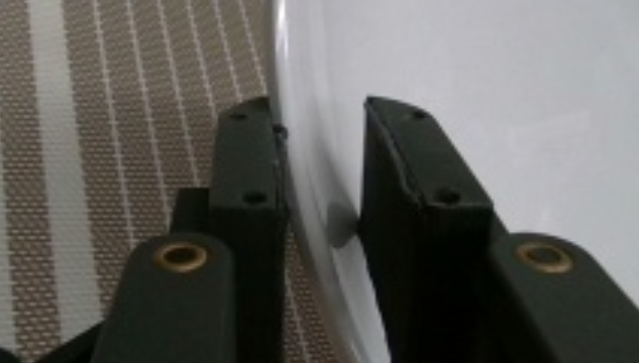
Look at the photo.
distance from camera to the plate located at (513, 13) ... 8 inches
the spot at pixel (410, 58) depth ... 7 inches
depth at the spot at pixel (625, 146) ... 9 inches
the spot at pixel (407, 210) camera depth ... 3 inches
